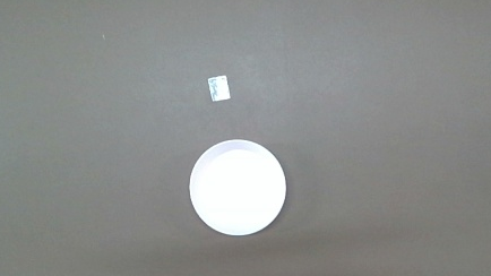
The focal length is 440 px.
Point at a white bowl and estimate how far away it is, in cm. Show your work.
Position in the image: (237, 179)
Edges: (189, 187), (285, 187)
Span in the image = 285 − 189 = 96 px
Actual span ≈ 12.5 cm
Distance from the camera = focal length × actual span ÷ span in the image = 440 × 12.5 ÷ 96 = 57.3 cm
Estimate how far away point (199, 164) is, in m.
0.572
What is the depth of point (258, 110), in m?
0.577
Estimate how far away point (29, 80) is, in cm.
55.7
